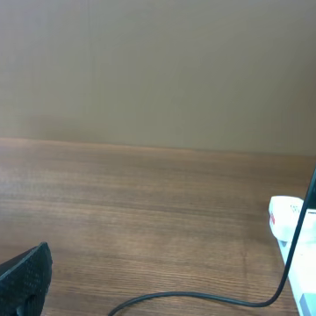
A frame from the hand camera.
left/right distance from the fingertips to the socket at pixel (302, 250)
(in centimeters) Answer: Around 13.0 centimeters right.
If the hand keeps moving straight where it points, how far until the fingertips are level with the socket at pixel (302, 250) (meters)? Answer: Close to 0.183 meters.
